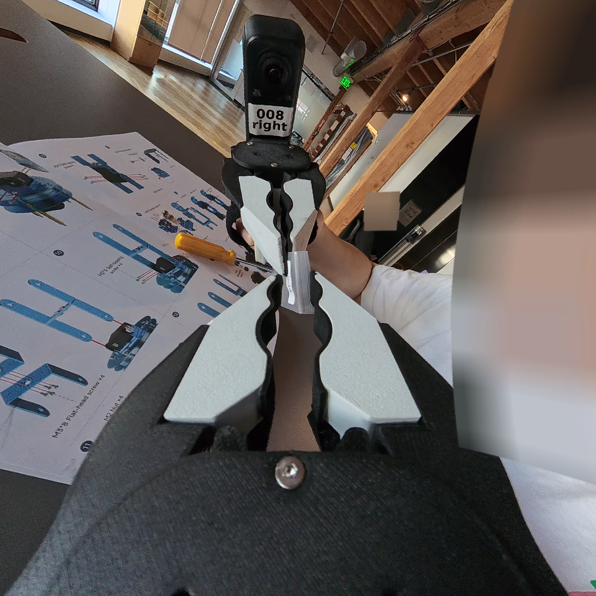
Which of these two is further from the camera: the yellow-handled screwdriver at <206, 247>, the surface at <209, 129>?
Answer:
The surface at <209, 129>
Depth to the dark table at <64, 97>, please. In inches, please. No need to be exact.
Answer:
13 in
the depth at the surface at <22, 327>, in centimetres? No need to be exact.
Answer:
14 cm
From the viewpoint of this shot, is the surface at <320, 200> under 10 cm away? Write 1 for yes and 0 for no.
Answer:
0
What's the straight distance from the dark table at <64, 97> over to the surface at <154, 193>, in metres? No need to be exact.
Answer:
0.18 m
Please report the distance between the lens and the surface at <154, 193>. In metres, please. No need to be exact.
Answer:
0.31 m
